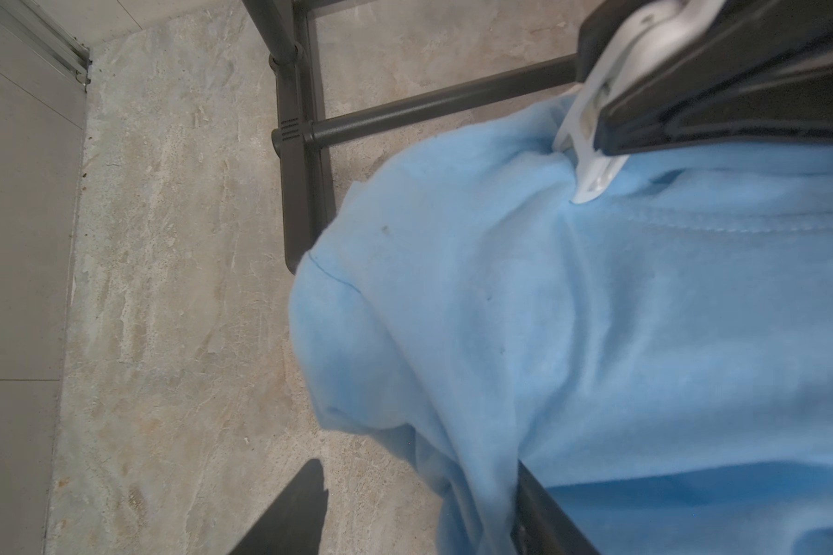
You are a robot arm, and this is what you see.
**Give me the in-plane correction for aiming the gripper at the white clothespin near (666, 24).**
Right by 7.0 cm, then up by 11.1 cm

**Am I, at my fingertips, closer than 3 cm to the t-shirt near (632, 340)? (Y/N)**
N

**Would the gripper still be short of the white clothespin near (666, 24) after advancing 2 cm in the direction it points? (Y/N)**
Y

